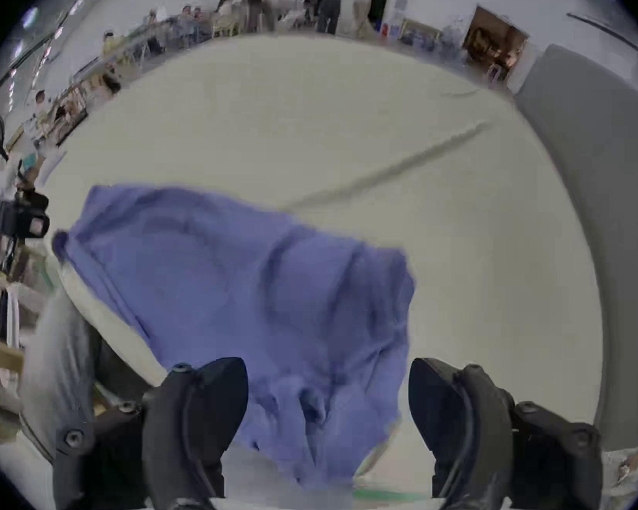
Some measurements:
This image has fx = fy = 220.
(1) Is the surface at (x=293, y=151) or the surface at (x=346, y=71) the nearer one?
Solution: the surface at (x=293, y=151)
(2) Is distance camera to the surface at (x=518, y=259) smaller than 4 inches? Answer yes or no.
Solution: no
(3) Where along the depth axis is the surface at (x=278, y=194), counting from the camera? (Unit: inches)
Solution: approx. 10.6 inches
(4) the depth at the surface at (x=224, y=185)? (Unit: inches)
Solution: approx. 10.8 inches
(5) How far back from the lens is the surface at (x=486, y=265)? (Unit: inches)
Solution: approx. 9.8 inches
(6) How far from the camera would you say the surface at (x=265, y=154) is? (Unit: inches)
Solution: approx. 11.9 inches
